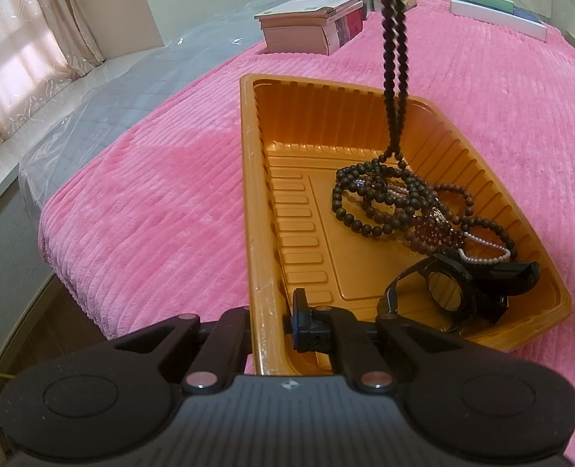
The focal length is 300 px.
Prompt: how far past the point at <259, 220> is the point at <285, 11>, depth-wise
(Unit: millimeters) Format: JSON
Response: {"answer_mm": 343}

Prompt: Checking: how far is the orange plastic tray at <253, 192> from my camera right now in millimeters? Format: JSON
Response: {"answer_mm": 144}

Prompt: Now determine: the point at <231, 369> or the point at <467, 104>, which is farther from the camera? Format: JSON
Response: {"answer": "point at <467, 104>"}

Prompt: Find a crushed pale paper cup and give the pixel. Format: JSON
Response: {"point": null}

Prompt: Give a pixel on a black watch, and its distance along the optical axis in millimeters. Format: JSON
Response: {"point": [449, 288], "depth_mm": 172}

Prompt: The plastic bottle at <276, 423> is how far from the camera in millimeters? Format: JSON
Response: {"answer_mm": null}

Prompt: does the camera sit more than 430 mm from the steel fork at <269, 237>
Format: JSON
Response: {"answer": null}

